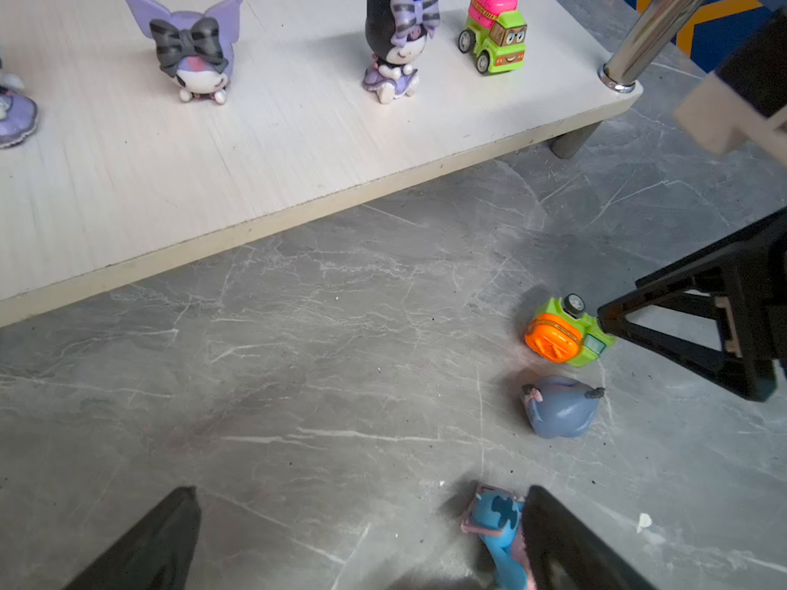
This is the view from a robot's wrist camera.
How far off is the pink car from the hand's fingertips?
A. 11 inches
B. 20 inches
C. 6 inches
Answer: A
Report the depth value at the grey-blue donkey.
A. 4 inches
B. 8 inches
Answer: B
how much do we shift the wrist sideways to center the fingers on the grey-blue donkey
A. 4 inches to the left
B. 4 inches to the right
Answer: B
